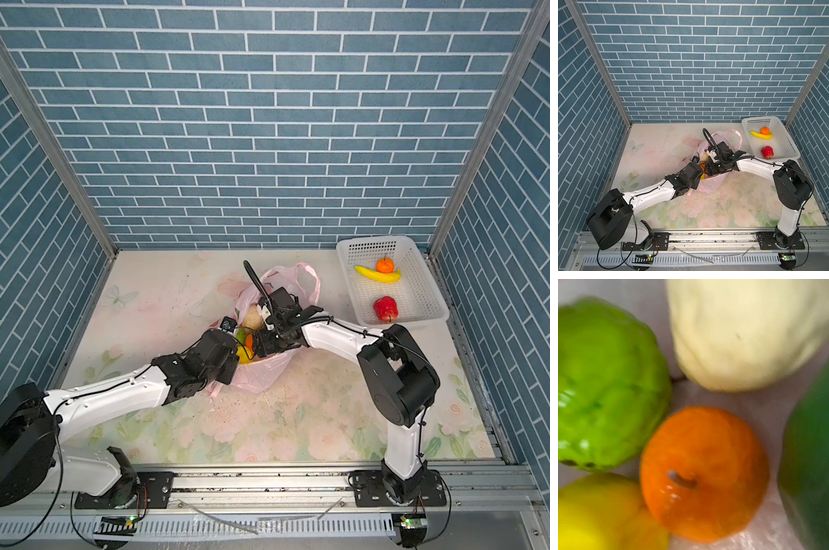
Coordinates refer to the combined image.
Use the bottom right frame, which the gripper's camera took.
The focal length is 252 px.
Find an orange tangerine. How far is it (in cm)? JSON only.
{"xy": [705, 474], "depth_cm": 9.5}
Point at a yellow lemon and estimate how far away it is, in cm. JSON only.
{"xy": [584, 547], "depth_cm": 10.3}
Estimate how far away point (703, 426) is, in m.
0.10
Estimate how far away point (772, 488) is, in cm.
13.8
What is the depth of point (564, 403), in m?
0.10
